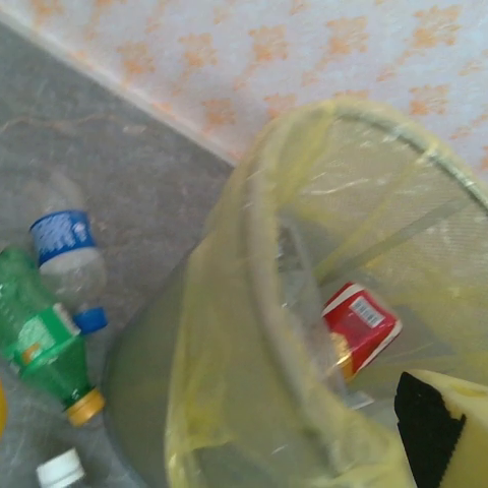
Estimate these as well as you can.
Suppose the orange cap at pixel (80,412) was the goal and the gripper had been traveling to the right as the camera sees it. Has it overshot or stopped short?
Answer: overshot
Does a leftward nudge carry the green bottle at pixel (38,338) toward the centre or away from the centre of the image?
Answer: away from the centre
